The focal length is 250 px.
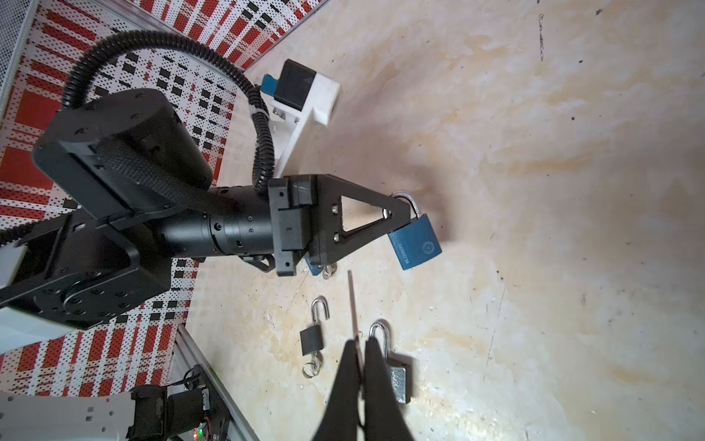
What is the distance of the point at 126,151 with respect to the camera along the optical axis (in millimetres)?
132

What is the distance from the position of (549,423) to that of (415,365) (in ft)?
0.322

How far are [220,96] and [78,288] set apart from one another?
0.769m

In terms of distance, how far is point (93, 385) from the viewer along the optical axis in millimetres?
601

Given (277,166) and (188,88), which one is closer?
(277,166)

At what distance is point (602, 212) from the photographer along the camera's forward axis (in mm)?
163

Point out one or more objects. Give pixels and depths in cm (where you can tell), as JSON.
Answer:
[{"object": "blue padlock", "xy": [416, 244], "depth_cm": 20.6}, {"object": "key", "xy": [353, 302]}]

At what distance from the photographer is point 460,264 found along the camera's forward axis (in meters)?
0.217

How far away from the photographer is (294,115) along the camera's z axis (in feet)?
0.618

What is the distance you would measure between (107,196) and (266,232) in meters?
0.096

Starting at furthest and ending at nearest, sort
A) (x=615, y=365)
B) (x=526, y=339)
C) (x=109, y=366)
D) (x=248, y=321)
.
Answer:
(x=109, y=366) → (x=248, y=321) → (x=526, y=339) → (x=615, y=365)

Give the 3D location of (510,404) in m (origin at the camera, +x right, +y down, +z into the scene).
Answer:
(0.110, 0.127, 0.176)

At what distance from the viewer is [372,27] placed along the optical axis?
1.188ft

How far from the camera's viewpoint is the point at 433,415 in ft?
0.688

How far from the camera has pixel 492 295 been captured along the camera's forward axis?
196 millimetres

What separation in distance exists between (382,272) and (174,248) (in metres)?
0.192

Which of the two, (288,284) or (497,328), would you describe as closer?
(497,328)

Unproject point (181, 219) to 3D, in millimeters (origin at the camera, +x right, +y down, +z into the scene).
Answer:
(-135, 3, 190)
